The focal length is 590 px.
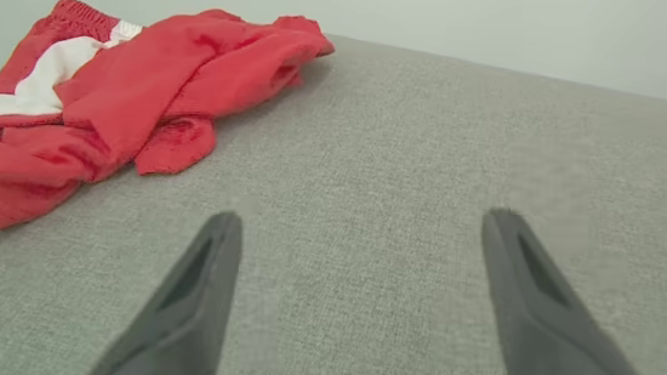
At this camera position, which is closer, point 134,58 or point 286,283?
point 286,283

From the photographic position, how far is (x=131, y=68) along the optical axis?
343mm

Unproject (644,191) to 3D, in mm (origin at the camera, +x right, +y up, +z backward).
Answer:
(168, -2, -308)

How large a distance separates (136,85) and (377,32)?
38.5cm

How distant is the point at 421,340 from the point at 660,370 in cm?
9.2

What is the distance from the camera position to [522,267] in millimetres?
89

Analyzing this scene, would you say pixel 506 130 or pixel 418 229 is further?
pixel 506 130

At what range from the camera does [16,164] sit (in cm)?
26.2

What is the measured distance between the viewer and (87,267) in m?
0.251

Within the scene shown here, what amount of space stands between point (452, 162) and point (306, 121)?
0.091m

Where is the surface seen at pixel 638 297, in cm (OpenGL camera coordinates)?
(13.1, -4.7, -24.3)

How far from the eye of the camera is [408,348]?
22.1 cm

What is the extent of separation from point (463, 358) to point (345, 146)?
149 mm

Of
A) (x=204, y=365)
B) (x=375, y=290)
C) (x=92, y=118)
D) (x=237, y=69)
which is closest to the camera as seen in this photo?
(x=204, y=365)

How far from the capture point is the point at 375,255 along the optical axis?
0.259 meters

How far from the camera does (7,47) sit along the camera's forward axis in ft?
2.631

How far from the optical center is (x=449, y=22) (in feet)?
2.083

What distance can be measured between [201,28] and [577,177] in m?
0.241

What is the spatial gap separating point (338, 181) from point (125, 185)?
0.107 m

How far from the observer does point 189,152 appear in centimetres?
31.0

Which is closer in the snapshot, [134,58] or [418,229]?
[418,229]

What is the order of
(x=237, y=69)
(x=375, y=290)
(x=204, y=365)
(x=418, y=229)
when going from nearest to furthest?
(x=204, y=365)
(x=375, y=290)
(x=418, y=229)
(x=237, y=69)

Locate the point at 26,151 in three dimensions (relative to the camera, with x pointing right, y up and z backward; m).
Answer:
(-0.145, 0.017, -0.281)
